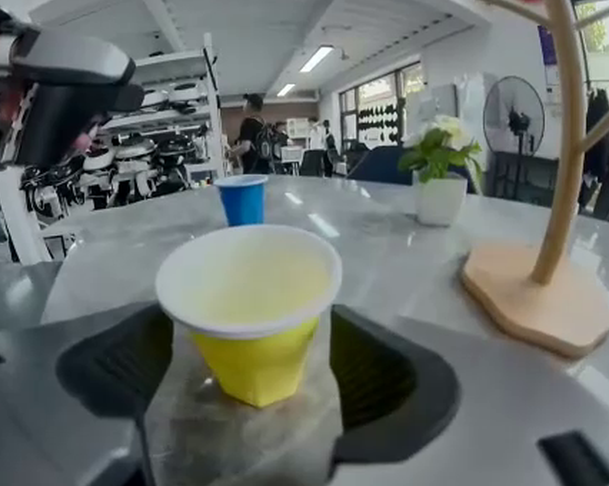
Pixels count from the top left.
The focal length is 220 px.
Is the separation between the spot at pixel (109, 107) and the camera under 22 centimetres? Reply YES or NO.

YES.

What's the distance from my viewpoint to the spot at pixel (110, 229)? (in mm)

Roughly 320 millimetres.

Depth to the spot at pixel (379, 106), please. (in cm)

Maybe 442.3 centimetres.

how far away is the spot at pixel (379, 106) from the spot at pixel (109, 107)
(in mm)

approx 5631 millimetres

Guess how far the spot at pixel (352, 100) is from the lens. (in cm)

Close to 481.4 centimetres.

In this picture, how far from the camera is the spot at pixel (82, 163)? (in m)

Roughly 1.073 metres.

